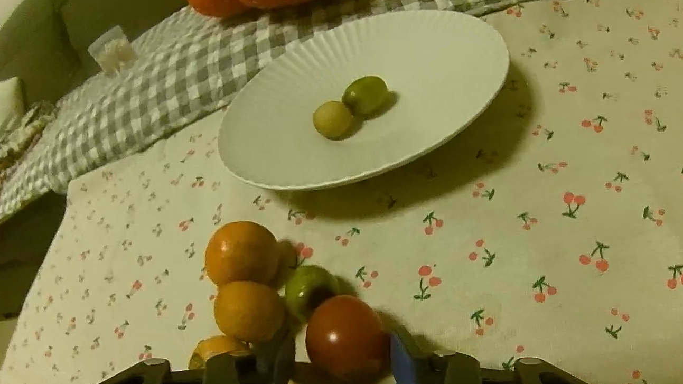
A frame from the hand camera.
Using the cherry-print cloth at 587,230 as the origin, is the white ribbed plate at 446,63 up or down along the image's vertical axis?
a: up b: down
a
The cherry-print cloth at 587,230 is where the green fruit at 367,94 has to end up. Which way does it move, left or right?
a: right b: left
a
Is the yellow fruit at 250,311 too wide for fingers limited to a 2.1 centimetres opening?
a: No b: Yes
b
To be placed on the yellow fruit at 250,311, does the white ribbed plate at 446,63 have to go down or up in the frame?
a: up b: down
b
